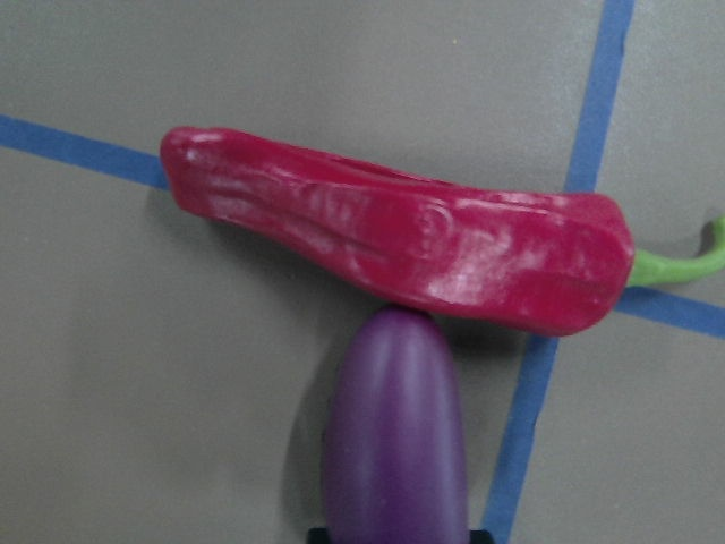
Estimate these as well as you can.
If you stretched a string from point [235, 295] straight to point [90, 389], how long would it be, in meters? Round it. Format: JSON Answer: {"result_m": 0.06}
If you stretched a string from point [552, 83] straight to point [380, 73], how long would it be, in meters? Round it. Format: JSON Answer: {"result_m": 0.06}
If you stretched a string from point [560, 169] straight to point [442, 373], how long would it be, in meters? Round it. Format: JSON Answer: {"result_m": 0.08}
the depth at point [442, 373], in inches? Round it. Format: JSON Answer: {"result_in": 6}
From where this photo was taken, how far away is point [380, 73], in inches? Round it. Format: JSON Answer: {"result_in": 8}
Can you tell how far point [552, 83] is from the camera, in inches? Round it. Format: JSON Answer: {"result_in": 8}
